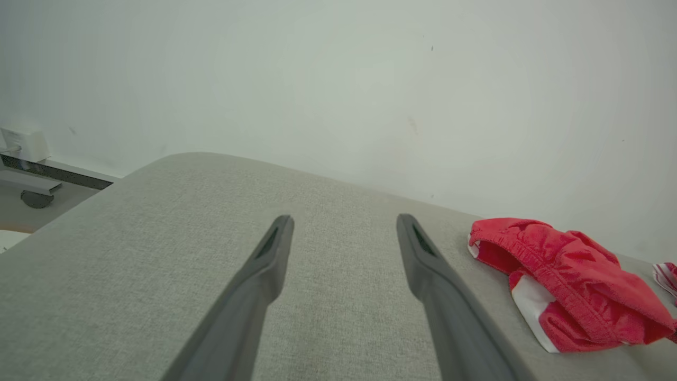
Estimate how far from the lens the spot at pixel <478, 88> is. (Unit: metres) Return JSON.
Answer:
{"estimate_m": 0.581}
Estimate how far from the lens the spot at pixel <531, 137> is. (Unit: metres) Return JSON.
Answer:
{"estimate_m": 0.625}
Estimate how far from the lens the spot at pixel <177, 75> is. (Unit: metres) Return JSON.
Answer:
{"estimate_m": 0.599}
